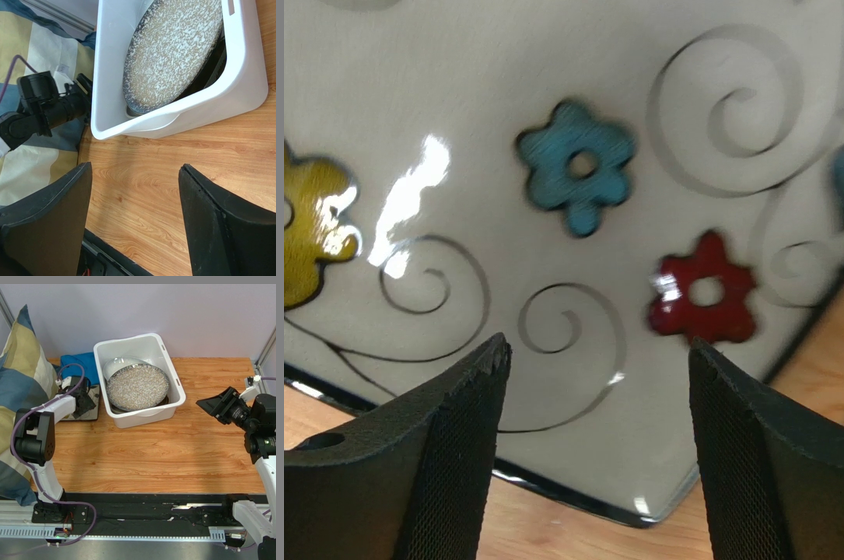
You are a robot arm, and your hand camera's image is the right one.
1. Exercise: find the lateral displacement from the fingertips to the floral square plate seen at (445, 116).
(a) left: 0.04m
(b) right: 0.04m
a
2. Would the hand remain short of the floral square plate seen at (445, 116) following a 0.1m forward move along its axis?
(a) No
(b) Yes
a
